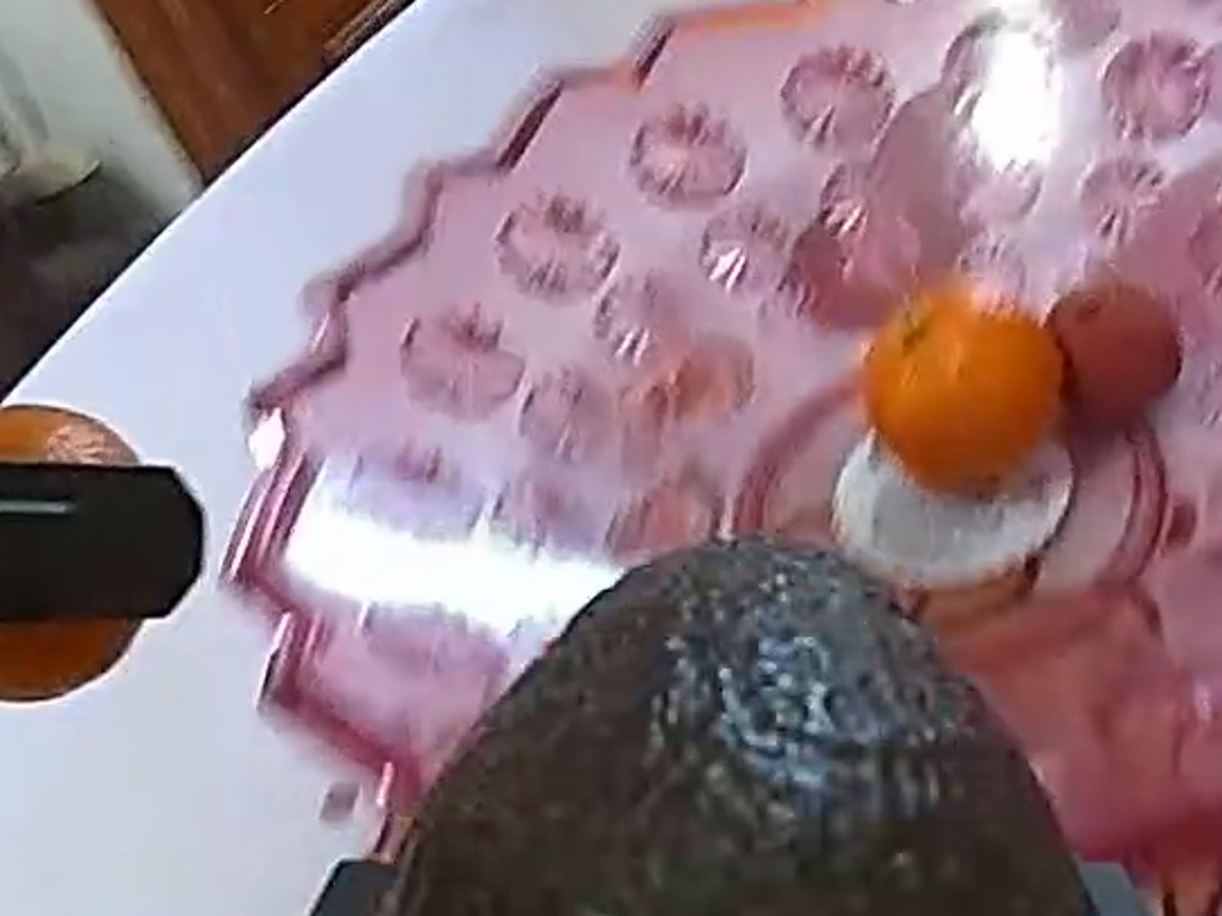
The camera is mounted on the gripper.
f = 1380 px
Seen from the camera, the tangerine at [966, 376] lies at a depth of 27.9 cm.
Side to side, the width of the tangerine at [966, 376] is about 4.1 cm.
